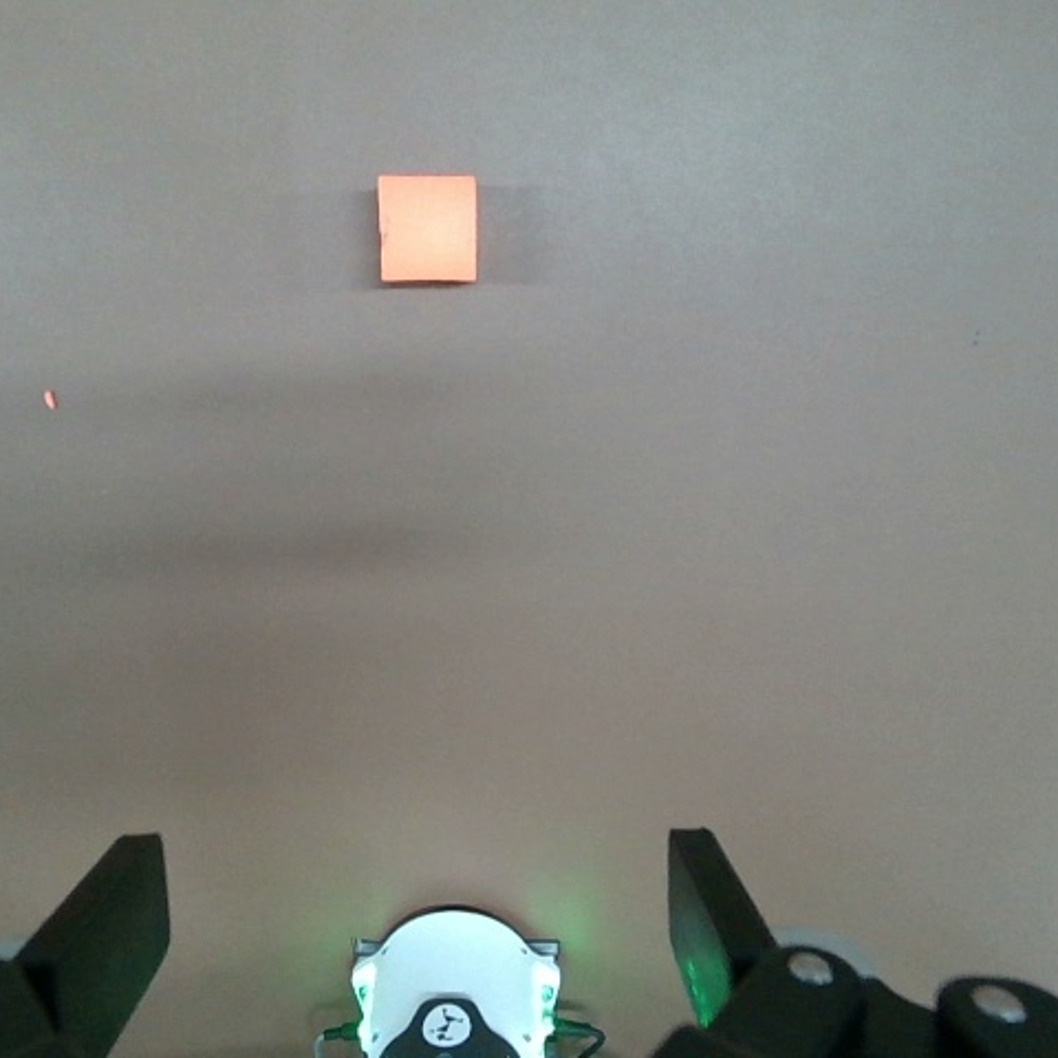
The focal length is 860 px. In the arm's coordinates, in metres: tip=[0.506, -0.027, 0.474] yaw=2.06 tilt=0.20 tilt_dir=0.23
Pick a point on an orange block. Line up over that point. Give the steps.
Orange block: at (428, 210)
Spot straight below the gripper: (486, 415)
Offset right in the picture ≈ -0.033 m
Offset up in the picture ≈ 0.138 m
Picture right, in the arm's axes = (cos(yaw), sin(yaw)) = (cos(2.06), sin(2.06)) = (-0.470, 0.883)
Picture up, in the arm's axes = (-sin(yaw), cos(yaw)) = (-0.883, -0.470)
Move = offset right × picture right + offset up × picture up = -0.033 × (-0.470, 0.883) + 0.138 × (-0.883, -0.470) = (-0.106, -0.094) m
Goal = tip + move = (0.506, -0.027) + (-0.106, -0.094) = (0.400, -0.121) m
Length of the move = √((-0.106)² + (-0.094)²) = 0.142 m
Lined up already (within 0.02 m)? 0.142 ≥ 0.02, so no
